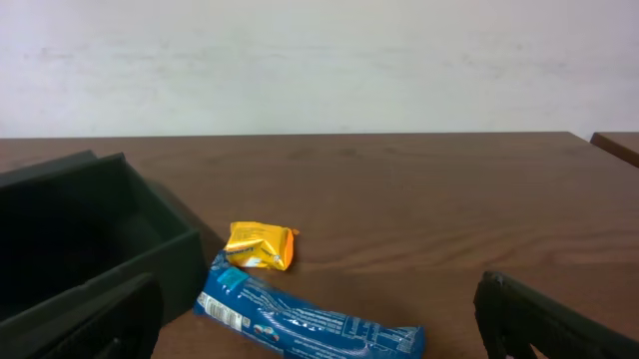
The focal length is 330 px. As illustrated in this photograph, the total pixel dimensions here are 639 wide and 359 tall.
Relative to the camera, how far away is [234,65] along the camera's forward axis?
0.55 metres

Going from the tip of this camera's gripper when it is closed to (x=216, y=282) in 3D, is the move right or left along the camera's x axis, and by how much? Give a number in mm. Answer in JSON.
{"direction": "left", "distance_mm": 78}

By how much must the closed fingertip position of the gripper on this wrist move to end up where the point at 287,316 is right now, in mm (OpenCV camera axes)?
(-21, 64, 137)

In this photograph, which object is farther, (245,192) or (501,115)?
(501,115)

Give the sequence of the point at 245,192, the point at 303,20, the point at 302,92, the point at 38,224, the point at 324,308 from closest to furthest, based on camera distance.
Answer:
the point at 324,308
the point at 38,224
the point at 245,192
the point at 303,20
the point at 302,92

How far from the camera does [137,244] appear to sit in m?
0.35

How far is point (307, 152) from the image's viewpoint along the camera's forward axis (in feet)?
1.78

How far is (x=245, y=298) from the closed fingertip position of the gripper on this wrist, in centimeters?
16.6

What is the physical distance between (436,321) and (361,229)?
128 mm

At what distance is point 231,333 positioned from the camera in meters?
0.26

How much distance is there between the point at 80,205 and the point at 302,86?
1.232 feet

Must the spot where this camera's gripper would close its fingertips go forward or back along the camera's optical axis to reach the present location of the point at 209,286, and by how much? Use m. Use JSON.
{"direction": "forward", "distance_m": 0.158}

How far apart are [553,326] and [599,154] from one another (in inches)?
25.58

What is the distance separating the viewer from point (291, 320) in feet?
0.75

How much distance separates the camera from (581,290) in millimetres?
297

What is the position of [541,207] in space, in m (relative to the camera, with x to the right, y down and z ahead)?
(0.287, 0.038, 0.409)

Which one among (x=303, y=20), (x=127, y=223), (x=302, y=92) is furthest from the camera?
(x=302, y=92)

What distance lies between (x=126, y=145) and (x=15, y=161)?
156 millimetres

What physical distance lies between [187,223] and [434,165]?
385 millimetres

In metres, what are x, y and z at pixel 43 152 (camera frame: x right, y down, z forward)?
(-0.455, -0.044, 0.534)

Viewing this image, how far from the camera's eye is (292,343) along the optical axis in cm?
22.2

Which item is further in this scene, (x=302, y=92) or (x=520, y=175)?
(x=302, y=92)

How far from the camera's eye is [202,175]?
0.48 meters

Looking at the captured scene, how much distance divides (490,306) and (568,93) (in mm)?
687

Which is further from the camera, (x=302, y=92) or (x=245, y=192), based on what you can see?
(x=302, y=92)

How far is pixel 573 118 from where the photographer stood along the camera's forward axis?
2.032ft

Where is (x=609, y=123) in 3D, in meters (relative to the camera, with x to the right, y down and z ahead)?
(0.572, -0.108, 0.627)
